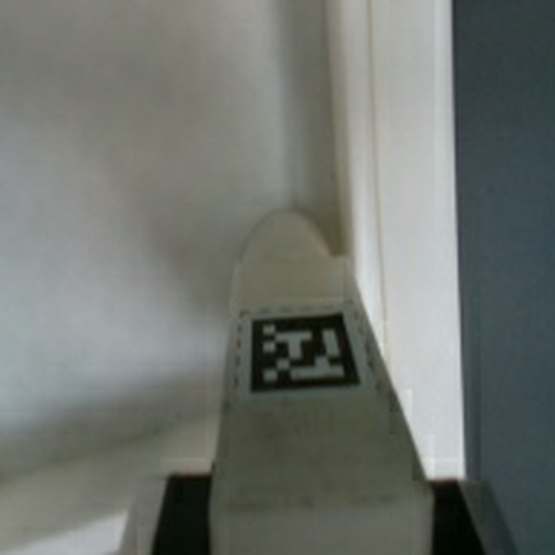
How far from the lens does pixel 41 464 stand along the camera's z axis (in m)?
0.152

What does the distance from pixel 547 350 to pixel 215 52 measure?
0.430ft

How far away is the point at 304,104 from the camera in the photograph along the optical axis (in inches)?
5.43

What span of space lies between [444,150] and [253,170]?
0.183 feet

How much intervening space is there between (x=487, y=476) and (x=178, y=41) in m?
0.141

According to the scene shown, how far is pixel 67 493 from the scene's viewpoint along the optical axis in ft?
0.463

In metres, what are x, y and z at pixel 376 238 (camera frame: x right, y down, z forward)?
(0.027, -0.006, 0.121)

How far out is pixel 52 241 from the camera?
0.140m

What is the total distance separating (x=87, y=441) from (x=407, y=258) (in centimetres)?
10.8

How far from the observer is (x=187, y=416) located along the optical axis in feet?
0.500

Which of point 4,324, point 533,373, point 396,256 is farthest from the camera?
point 533,373

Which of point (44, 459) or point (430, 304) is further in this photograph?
point (44, 459)

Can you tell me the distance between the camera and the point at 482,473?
0.170 meters

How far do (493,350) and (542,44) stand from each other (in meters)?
0.060

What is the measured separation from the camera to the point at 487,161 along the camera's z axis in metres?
0.150

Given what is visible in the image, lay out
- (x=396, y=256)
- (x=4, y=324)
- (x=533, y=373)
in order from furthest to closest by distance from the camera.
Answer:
(x=533, y=373) → (x=4, y=324) → (x=396, y=256)

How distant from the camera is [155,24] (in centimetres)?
13.1

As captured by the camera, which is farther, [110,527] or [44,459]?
[44,459]

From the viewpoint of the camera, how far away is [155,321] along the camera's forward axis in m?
0.146

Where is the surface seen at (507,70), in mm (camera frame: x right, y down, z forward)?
(74, -38, 146)

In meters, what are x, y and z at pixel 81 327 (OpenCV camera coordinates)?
(-0.063, 0.009, 0.145)

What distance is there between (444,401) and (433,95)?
0.164 ft

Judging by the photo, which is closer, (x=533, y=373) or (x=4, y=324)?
(x=4, y=324)
